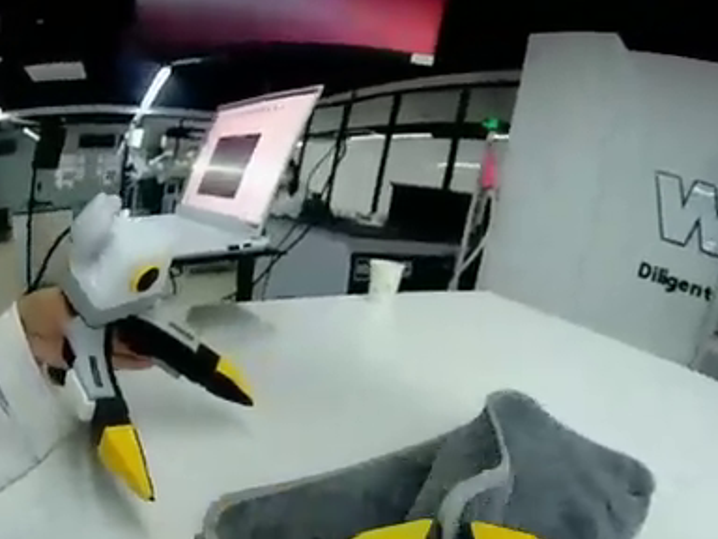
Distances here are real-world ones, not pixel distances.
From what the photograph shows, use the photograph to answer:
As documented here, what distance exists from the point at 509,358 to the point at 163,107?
666.5 cm

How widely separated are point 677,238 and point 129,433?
275.1 centimetres

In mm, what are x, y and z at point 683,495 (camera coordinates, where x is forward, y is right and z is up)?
(250, 323, -218)

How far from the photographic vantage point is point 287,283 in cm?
275.9

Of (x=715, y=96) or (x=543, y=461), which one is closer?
(x=543, y=461)

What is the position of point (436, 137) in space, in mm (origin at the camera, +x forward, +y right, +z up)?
(4086, 778, 1451)

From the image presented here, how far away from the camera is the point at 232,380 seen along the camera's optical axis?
0.330 m

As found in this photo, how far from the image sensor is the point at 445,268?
2827 mm

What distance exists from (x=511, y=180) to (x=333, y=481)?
2.801 metres

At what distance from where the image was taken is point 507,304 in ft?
3.448

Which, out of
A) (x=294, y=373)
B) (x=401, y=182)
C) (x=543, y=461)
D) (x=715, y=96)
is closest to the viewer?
(x=543, y=461)

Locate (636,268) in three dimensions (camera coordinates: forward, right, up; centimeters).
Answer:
(212.2, 177.5, 7.7)

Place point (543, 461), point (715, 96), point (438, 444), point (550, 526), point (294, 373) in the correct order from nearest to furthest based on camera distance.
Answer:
point (550, 526) < point (543, 461) < point (438, 444) < point (294, 373) < point (715, 96)

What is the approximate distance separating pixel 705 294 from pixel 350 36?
248.4 centimetres

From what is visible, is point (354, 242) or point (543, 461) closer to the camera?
point (543, 461)

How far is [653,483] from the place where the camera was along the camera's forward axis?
0.771 feet

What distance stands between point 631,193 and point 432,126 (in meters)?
2.431

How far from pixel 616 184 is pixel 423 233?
1473mm

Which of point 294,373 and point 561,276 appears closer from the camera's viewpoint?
point 294,373

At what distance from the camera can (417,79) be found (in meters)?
4.164

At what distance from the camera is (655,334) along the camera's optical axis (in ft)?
6.521

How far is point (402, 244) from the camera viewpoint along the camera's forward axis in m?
2.512

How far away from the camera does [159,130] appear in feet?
18.569
